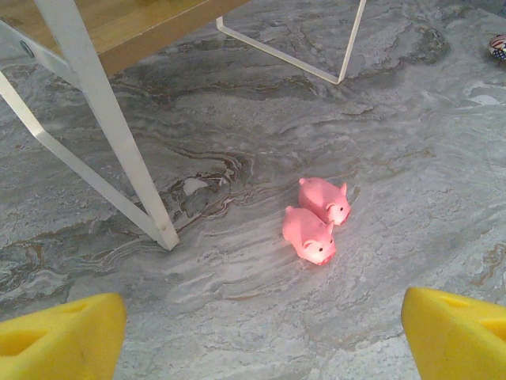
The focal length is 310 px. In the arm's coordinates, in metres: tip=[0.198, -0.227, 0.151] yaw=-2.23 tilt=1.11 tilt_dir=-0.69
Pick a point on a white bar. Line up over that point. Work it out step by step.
White bar: at (60, 13)
Where the gripper would land: (250, 374)
Offset right in the picture ≈ -0.070 m
Offset up in the picture ≈ 0.080 m
Picture right, in the arm's axes = (cos(yaw), sin(yaw)) = (cos(-2.23), sin(-2.23)) = (-0.612, -0.790)
Picture up, in the arm's axes = (-sin(yaw), cos(yaw)) = (0.790, -0.612)
Move = offset right * picture right + offset up * picture up = -0.070 * (-0.612, -0.790) + 0.080 * (0.790, -0.612) = (0.106, 0.006) m
New position = tip + move = (0.198, -0.227) + (0.106, 0.006) = (0.304, -0.221) m
Length of the move = sqrt(0.106^2 + 0.006^2) = 0.106 m
Already lined up (within 0.02 m)? 0.106 >= 0.02, so no
